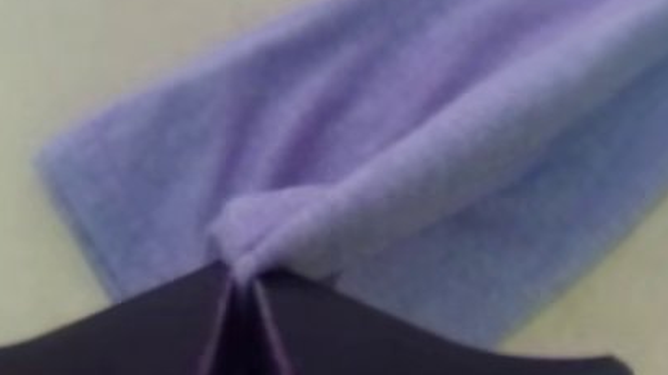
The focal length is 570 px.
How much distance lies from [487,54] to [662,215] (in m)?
0.132

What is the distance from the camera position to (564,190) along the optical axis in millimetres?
237

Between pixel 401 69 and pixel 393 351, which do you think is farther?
pixel 401 69

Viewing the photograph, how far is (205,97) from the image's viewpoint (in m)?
0.202

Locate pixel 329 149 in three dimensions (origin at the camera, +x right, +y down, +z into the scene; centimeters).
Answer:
(-0.1, -1.4, 21.2)

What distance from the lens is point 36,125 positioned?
0.205 meters

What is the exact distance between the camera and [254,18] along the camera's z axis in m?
0.224

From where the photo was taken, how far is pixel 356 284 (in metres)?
0.216

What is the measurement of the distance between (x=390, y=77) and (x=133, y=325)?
170 mm

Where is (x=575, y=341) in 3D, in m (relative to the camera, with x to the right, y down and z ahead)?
(0.116, 0.074, 0.244)

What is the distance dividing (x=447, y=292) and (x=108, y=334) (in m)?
0.180

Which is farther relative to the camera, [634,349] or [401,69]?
[634,349]

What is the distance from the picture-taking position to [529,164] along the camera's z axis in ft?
0.753

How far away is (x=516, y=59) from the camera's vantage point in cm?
22.4

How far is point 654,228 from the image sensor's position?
0.840ft

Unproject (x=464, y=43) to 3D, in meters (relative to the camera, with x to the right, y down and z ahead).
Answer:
(0.055, -0.058, 0.224)

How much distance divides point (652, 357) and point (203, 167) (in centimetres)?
24.4

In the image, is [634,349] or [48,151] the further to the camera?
[634,349]

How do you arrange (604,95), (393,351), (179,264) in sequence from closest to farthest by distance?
1. (393,351)
2. (179,264)
3. (604,95)

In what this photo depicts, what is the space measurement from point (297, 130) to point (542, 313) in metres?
0.139

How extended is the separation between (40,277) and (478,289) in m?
0.179

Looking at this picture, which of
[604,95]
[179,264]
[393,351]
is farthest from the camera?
[604,95]

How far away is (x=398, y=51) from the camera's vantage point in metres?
0.220
